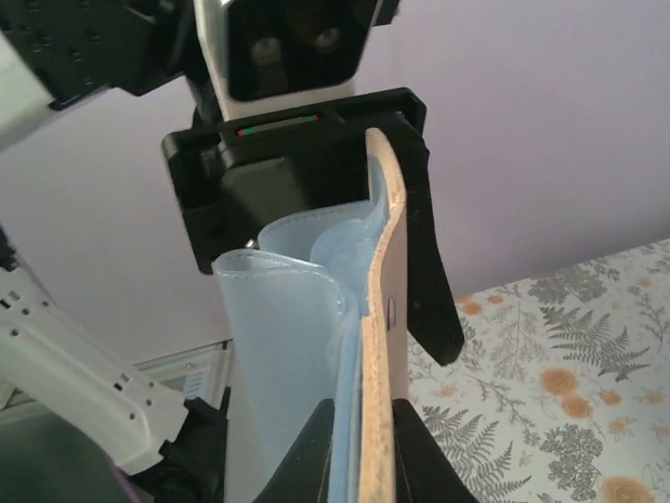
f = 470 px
Q: How far is the surface at column 408, row 319 from the surface at column 578, row 350?
A: 19.9 inches
Q: Do you think the surface at column 509, row 458 or the surface at column 578, row 350 is closer to the camera?
A: The surface at column 509, row 458
Q: I need to know if the surface at column 449, row 191 is closer than 10 inches to the camera. Reply YES or NO.
A: NO
Q: Could you work out the distance between the surface at column 246, row 184 and the surface at column 234, row 414?
A: 21.2 inches
Q: What's the distance between the surface at column 509, row 458 and the surface at column 449, row 191?
A: 14.4 inches
Q: How far is the surface at column 625, row 472 from me, looking through this camera?
A: 16.7 inches
Q: For this image, determine the depth of the surface at column 234, row 414.
A: 24.4 inches
